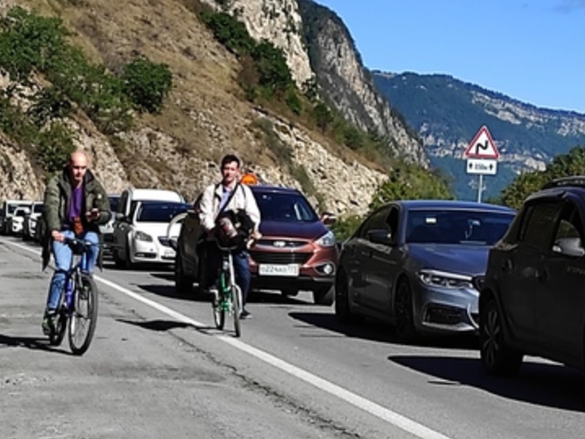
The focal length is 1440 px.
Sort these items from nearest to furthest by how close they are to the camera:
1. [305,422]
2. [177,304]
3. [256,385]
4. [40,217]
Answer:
[305,422]
[256,385]
[40,217]
[177,304]

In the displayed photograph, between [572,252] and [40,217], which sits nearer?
[572,252]

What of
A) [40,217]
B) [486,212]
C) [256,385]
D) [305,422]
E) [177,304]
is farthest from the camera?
[177,304]

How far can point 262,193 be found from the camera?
70.3 ft

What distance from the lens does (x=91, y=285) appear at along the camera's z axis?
508 inches

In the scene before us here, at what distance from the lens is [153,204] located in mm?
30994

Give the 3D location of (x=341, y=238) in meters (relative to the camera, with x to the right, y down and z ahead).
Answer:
(1.30, 0.51, 37.83)

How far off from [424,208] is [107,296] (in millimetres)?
6048

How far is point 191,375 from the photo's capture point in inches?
462

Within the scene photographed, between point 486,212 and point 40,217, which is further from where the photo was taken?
point 486,212

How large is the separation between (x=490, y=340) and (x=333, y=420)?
10.2ft

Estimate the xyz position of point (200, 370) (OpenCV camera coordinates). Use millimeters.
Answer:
(-773, 1268, 12125)

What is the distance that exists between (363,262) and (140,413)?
7221 mm

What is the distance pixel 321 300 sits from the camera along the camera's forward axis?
68.2ft

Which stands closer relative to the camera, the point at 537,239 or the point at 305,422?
the point at 305,422

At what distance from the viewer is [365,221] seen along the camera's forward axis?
1757cm

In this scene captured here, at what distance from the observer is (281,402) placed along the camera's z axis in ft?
34.0

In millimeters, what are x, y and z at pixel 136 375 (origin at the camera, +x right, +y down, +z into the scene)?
(-1266, 1266, 11711)

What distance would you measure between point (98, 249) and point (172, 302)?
6884 mm

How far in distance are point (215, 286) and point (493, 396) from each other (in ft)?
15.7

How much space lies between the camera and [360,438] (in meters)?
8.92

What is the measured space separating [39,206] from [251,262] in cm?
3515

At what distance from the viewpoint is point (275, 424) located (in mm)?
9410
